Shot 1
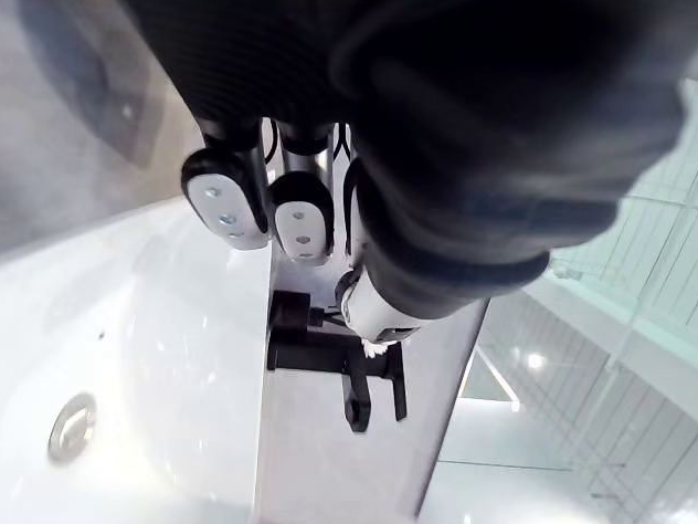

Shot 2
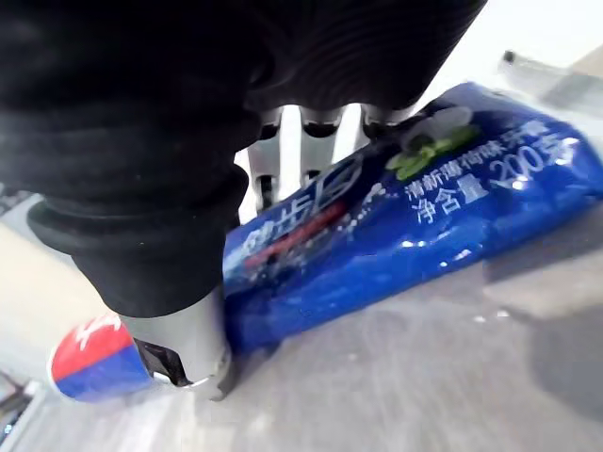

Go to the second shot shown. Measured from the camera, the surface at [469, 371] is 0.082 meters away.
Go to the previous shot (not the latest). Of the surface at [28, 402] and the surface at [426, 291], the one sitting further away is the surface at [28, 402].
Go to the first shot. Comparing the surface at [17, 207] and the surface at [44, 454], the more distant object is the surface at [44, 454].
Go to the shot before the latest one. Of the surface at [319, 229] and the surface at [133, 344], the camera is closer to the surface at [319, 229].
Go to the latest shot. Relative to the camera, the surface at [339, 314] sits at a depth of 0.094 meters.
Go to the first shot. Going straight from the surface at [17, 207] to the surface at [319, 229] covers 0.113 meters.
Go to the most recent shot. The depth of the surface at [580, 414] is 0.065 meters.
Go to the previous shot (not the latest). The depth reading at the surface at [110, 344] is 0.242 meters.
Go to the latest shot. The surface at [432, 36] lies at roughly 0.061 meters from the camera.
